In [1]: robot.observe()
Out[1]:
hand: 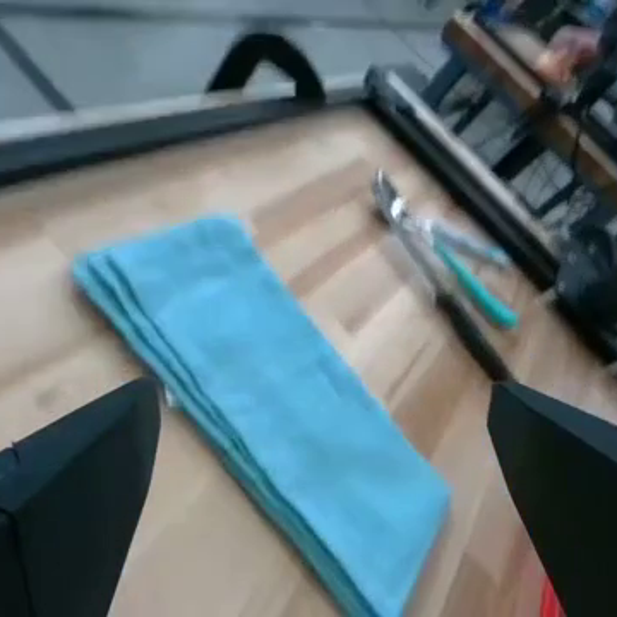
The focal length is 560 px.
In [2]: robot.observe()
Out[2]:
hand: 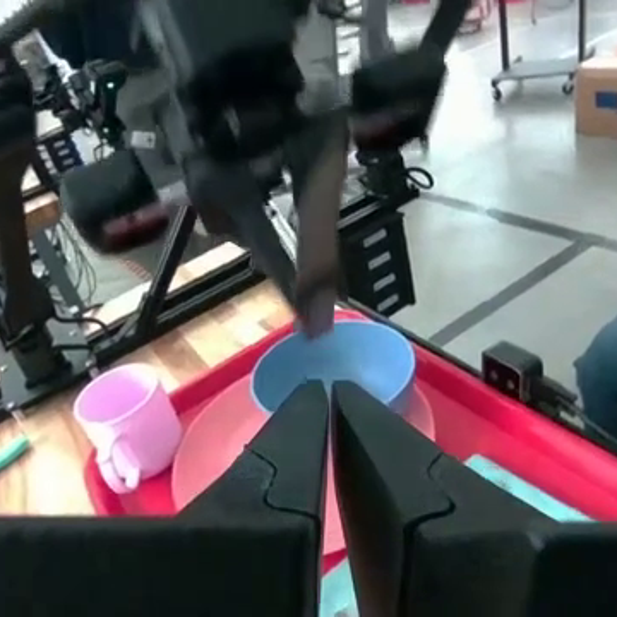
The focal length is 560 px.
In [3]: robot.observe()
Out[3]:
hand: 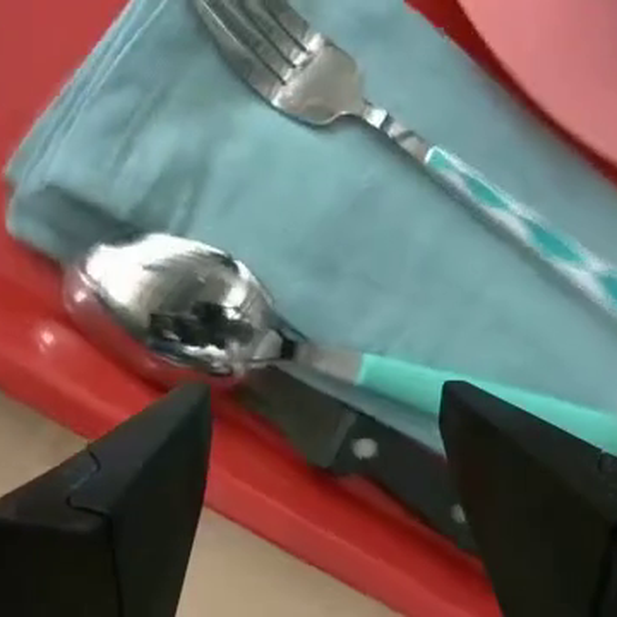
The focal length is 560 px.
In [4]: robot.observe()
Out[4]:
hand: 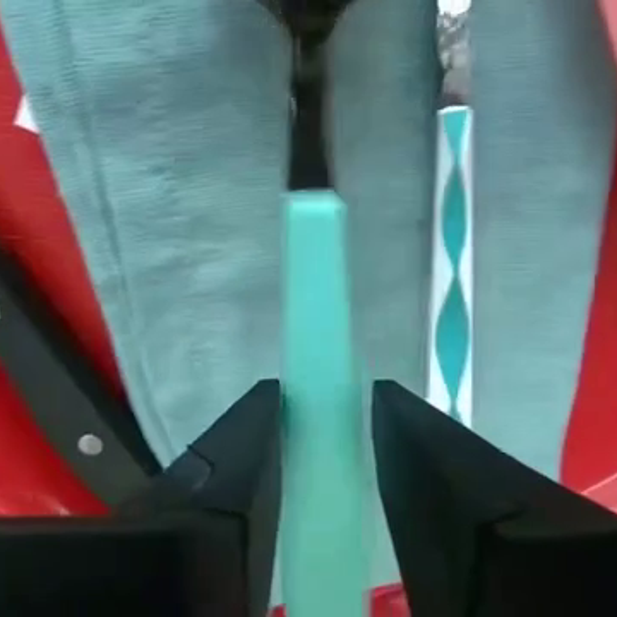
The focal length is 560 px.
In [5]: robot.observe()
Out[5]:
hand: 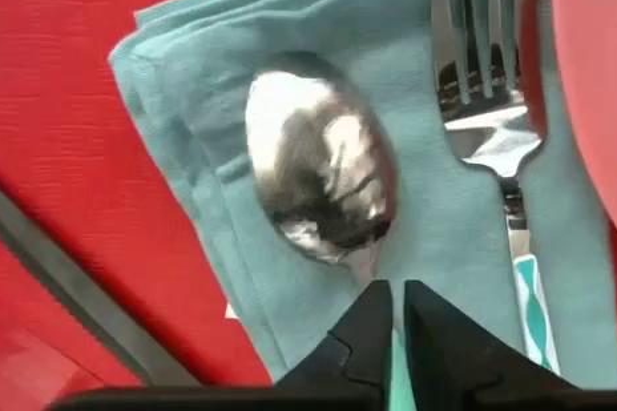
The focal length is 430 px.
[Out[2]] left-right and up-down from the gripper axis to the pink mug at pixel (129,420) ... left: 15.3 centimeters, down: 21.2 centimeters
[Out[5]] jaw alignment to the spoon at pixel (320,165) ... left: 2.2 centimeters, up: 3.2 centimeters
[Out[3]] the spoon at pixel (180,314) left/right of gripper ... left
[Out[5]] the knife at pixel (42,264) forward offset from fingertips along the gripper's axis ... 2.6 centimeters
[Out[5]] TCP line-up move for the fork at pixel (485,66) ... right: 2.3 centimeters, up: 5.7 centimeters
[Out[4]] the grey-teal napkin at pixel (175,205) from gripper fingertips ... 5.4 centimeters
